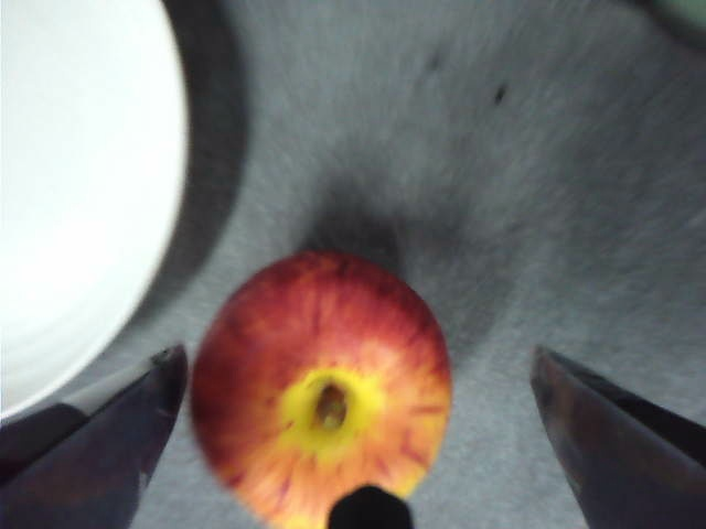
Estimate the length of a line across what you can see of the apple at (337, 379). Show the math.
Physical span ≈ 6.3 cm
Edge pixels: (196, 433), (443, 340)
Span in the image = √((443 - 196)² + (433 - 340)²) = 264 px
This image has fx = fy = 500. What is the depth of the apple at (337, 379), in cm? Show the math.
Distance = focal length × physical span / span in the image = 500 × 6.3 / 264 = 11.9 cm
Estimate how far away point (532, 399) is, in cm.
18.0
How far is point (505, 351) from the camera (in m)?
0.178
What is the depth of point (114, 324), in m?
0.156
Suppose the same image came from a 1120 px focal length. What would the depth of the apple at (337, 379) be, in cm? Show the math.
Distance = focal length × physical span / span in the image = 1120 × 6.3 / 264 = 26.7 cm
